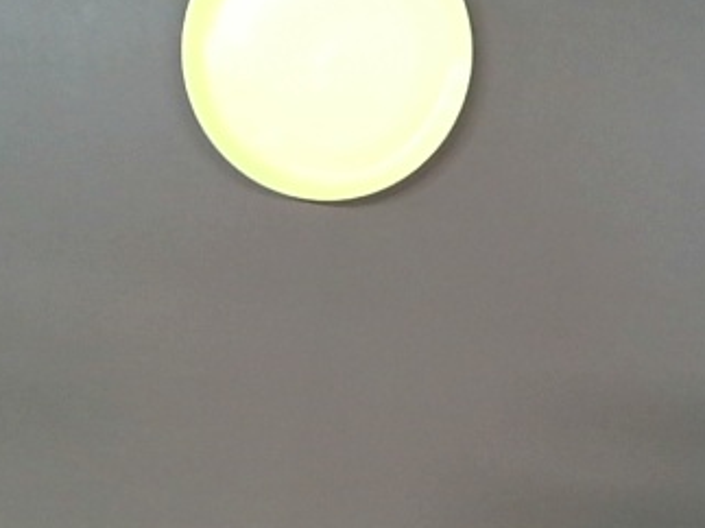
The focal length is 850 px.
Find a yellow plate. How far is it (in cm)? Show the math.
Position in the image: (328, 22)
Opposite edges: (182, 50), (470, 50)
Size in the image = 470 - 182 = 288 px
Real size: about 18.6 cm
Distance = focal length * real size / size in the image = 850 * 18.6 / 288 = 54.9 cm
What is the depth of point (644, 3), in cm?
53.6
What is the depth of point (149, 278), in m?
0.585
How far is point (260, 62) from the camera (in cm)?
55.4
